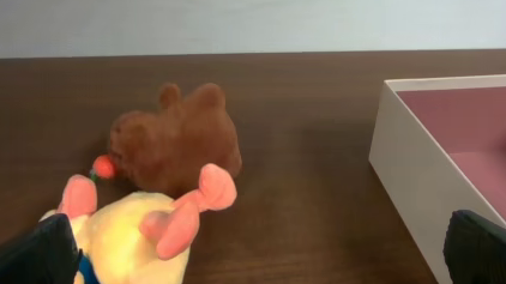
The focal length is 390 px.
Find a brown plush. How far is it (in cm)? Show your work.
Location: (172, 140)
Edges: (111, 160), (232, 121)
Apparent span = sqrt((232 - 111)^2 + (160 - 121)^2) = 127 px
Real span: about 11.3 cm
Distance = focal length * real span / apparent span = 390 * 11.3 / 127 = 34.7 cm
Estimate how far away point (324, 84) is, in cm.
53.9
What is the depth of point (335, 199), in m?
0.35
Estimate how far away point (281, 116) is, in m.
0.47
